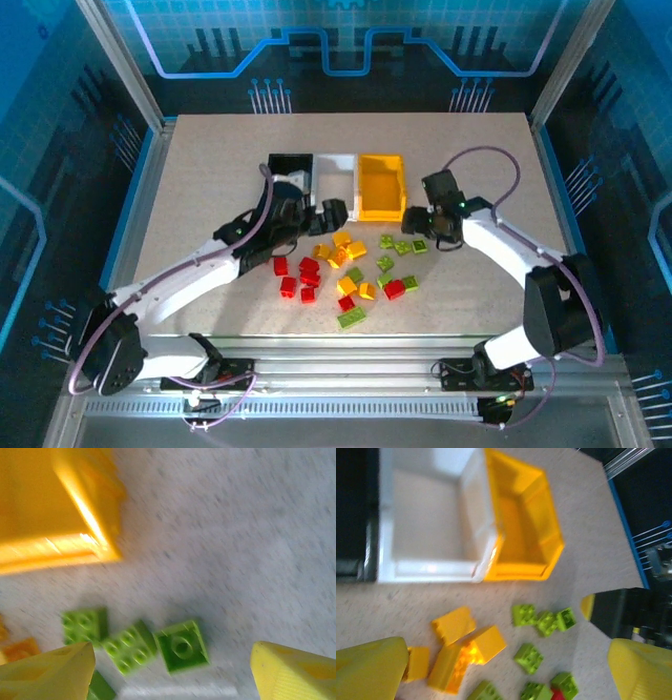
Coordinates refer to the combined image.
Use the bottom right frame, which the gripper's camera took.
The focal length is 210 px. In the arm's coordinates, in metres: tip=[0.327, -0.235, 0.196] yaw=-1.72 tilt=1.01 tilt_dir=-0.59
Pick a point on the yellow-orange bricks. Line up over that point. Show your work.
Yellow-orange bricks: pixel (467, 647)
Spot straight below the gripper: (422, 653)
Error right in the image ≈ 0.050 m
Error up in the image ≈ 0.009 m
Image right, in the arm's axes = (cos(yaw), sin(yaw)) = (cos(-1.72), sin(-1.72)) = (-0.149, -0.989)
Image up, in the arm's axes = (-sin(yaw), cos(yaw)) = (0.989, -0.149)
Move = error right × image right + error up × image up = 0.050 × (-0.149, -0.989) + 0.009 × (0.989, -0.149) = (0.001, -0.051) m
New position = tip + move = (0.327, -0.235) + (0.001, -0.051) = (0.328, -0.286) m
Length of the move = √(0.001² + (-0.051)²) = 0.051 m
Lined up already (within 0.02 m)? 0.051 ≥ 0.02, so no
